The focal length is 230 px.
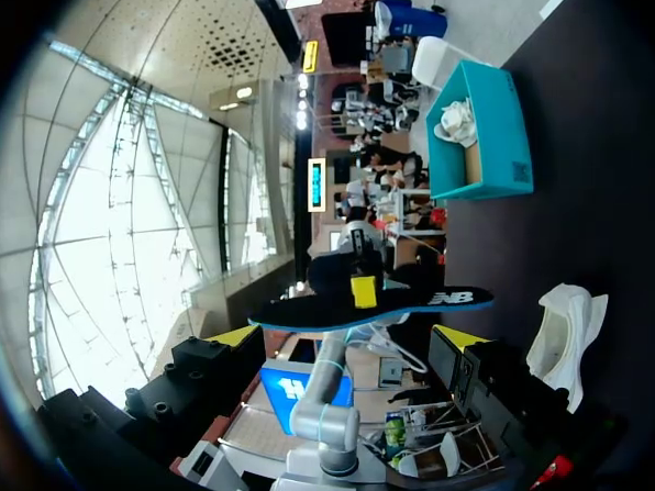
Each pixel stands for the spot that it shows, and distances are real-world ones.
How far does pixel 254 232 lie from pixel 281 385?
5.34 meters

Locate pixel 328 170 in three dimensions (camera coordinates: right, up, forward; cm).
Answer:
(-0.6, 218.9, 656.4)

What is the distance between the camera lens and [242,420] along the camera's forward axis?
92.70 inches

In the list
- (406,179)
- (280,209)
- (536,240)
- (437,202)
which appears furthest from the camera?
(280,209)

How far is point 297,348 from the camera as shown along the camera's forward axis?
13.859ft

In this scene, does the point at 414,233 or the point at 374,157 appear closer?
the point at 414,233

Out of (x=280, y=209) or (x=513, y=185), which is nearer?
(x=513, y=185)

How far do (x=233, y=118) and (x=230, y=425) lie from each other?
644.2 cm

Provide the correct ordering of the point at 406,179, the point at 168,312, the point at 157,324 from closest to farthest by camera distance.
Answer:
the point at 406,179, the point at 157,324, the point at 168,312

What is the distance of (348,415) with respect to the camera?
1.548 ft

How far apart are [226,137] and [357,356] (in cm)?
577.7

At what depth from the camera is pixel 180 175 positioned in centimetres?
398.4

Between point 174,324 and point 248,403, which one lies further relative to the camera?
point 174,324

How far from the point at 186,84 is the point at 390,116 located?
4657 millimetres

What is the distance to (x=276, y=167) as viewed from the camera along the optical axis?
6158 mm

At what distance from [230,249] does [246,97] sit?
3936 millimetres

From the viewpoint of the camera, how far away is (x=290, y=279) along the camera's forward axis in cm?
714.6

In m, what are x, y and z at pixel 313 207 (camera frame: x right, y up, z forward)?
(-0.418, 1.149, 6.883)

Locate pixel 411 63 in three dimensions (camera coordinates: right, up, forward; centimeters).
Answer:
(128.2, 297.4, 270.6)

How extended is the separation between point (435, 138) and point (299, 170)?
21.122 ft

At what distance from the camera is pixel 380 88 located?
3.06m

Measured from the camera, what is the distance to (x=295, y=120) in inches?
237.75

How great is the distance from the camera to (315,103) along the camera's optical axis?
5533 millimetres
